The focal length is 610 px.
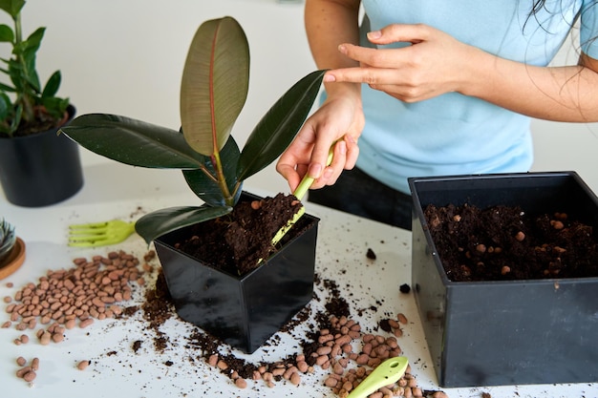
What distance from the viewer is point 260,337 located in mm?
942

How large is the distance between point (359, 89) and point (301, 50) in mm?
1500

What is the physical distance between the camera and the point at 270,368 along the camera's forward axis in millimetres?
910

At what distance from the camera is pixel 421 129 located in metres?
1.22

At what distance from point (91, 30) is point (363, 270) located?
2088 mm

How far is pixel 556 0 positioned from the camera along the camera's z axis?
987mm

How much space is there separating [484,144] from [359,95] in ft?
0.91

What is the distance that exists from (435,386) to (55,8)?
99.9 inches

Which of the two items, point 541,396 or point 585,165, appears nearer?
point 541,396

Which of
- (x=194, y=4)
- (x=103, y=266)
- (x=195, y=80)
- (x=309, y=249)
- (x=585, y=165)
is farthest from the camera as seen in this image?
(x=194, y=4)

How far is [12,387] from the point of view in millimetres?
895

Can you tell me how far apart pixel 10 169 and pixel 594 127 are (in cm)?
180

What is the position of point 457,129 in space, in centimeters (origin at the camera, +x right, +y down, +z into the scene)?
(31, -14, 119)

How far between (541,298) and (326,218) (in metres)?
0.54

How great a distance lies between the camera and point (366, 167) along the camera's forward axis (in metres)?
1.33

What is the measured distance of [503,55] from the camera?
1102mm

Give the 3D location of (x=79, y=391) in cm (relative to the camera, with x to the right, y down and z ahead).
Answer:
(-32, 28, 88)

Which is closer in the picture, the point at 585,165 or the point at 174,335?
the point at 174,335

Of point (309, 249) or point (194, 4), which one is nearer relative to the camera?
point (309, 249)

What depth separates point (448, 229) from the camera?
95 centimetres

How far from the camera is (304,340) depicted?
966mm

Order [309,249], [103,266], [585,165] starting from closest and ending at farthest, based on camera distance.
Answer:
[309,249] → [103,266] → [585,165]

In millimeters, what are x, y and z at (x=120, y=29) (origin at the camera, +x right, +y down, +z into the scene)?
(-785, -749, 2707)
